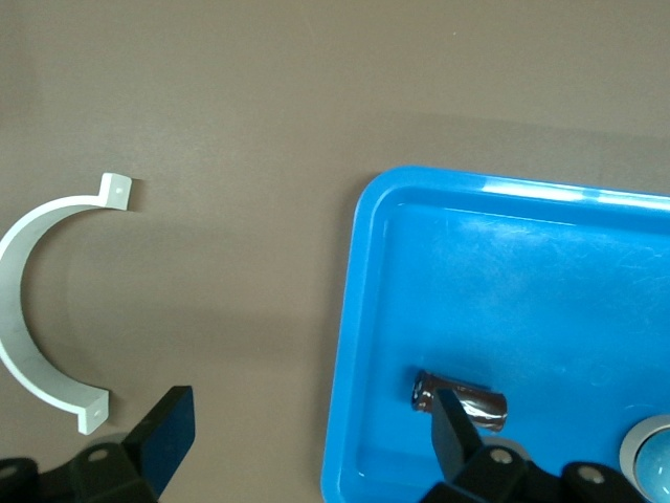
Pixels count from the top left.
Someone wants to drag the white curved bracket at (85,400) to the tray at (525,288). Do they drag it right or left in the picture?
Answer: right
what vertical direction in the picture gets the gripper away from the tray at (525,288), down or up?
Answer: down
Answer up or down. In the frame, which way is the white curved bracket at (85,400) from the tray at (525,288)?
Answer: down
